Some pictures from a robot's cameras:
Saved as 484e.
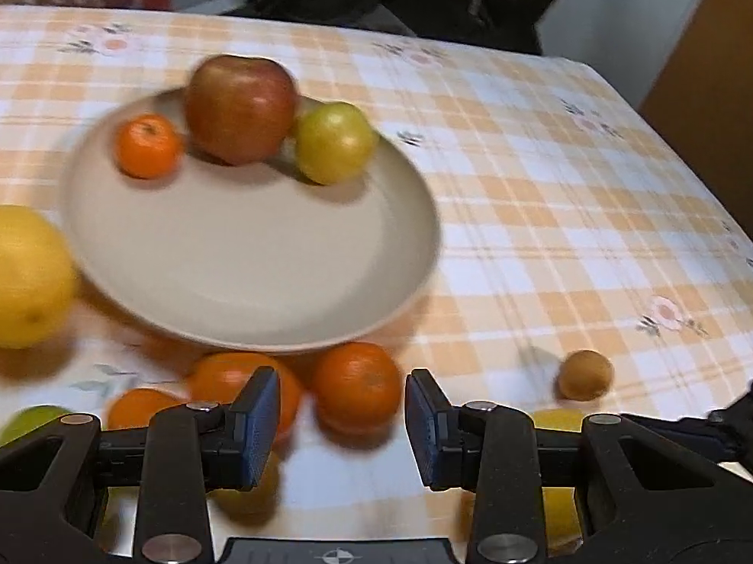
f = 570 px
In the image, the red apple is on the left.
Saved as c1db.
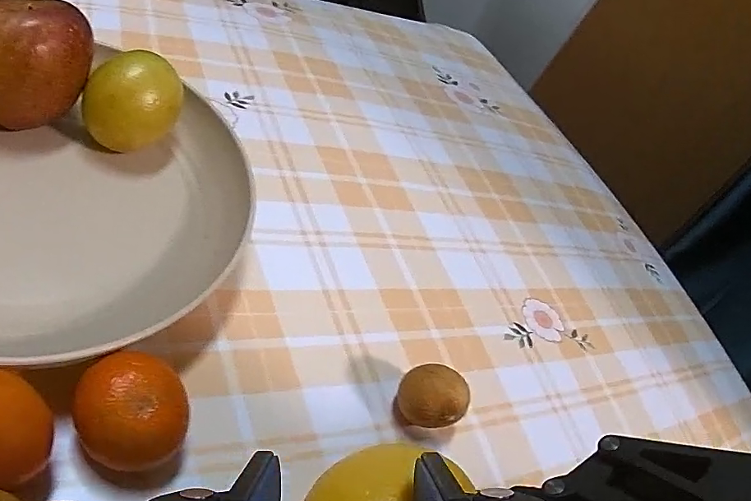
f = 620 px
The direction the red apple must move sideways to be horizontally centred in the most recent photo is right.
